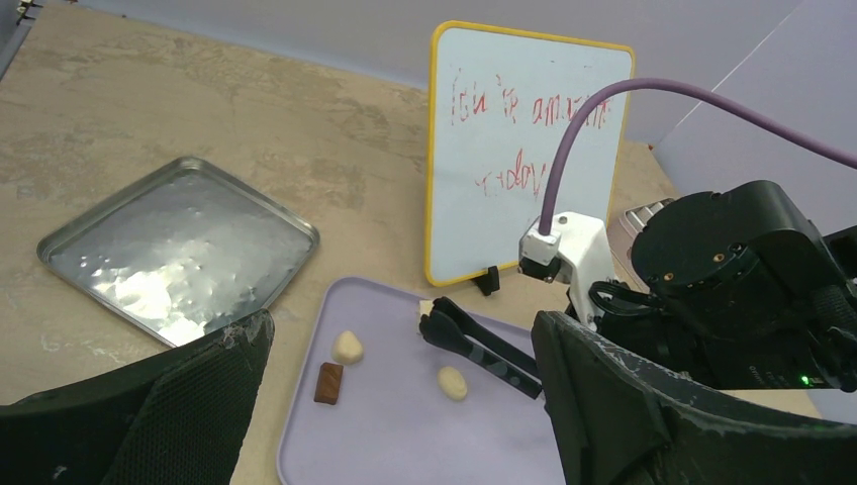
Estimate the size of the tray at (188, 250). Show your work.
Physical size ≈ 19.0 cm
Opposite edges: (106, 200), (268, 304)
Size in the image = sqrt((268 - 106)^2 + (304 - 200)^2) = 193 px
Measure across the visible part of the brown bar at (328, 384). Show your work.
Physical size ≈ 3.4 cm
Opposite edges: (325, 402), (332, 364)
Size in the image = sqrt((332 - 325)^2 + (402 - 364)^2) = 39 px
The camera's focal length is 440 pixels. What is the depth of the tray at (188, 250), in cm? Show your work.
Distance from the camera = focal length * physical size / size in the image = 440 * 19.0 / 193 = 43.3 cm
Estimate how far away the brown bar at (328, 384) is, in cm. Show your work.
Distance from the camera = focal length * physical size / size in the image = 440 * 3.4 / 39 = 38.4 cm
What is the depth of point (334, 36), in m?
0.688
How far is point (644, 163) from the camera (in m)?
0.958
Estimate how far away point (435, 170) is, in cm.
45.1
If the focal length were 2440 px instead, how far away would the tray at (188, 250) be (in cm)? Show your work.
Distance from the camera = focal length * physical size / size in the image = 2440 * 19.0 / 193 = 240.2 cm
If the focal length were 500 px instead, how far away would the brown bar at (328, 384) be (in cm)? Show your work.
Distance from the camera = focal length * physical size / size in the image = 500 * 3.4 / 39 = 43.6 cm
